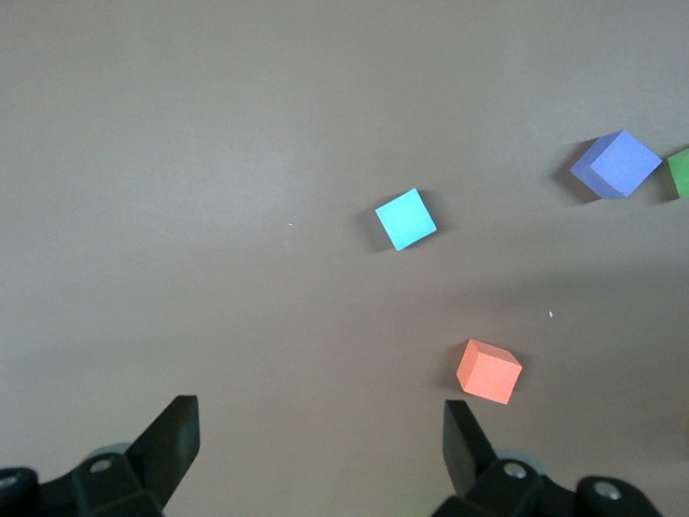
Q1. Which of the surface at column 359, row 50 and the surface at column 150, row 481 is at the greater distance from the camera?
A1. The surface at column 359, row 50.

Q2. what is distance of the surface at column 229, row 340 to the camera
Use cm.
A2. Approximately 64.6 centimetres.

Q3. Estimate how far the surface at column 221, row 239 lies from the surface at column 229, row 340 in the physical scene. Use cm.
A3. Approximately 15.7 centimetres.

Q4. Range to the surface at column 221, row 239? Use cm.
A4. Approximately 62.3 centimetres.

